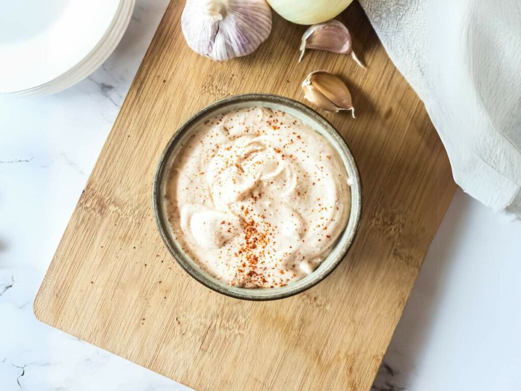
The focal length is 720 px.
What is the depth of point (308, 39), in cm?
42.6
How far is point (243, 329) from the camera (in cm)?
44.9
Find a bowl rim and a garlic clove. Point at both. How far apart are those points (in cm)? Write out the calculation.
Bowl rim: pixel (207, 276), depth ≈ 40.8 cm
Garlic clove: pixel (328, 39), depth ≈ 42.5 cm
Difference in the image plane ≈ 15.5 cm
Depth difference = 42.5 - 40.8 = 1.7 cm
Straight-line distance = √(difference in the image plane² + depth difference²) = √(15.5² + 1.7²) = 15.6 cm
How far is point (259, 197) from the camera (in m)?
0.399
